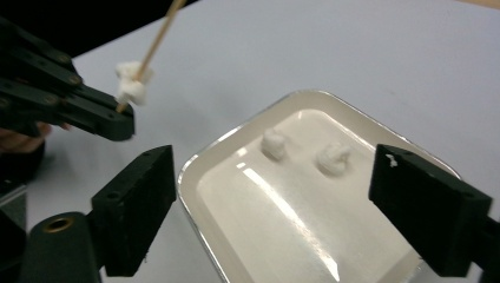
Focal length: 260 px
[request] Let's figure out how wide the white marshmallow at pixel column 272, row 139 is. Report lengths in centimetres.
[reply] 1.9
[request] Depth estimate for the shallow white rectangular tray, please. Report lengths in centimetres.
[reply] 17.1
[request] What distance separates the white marshmallow at pixel column 272, row 139 from the camera, in centimetres?
[reply] 19.5
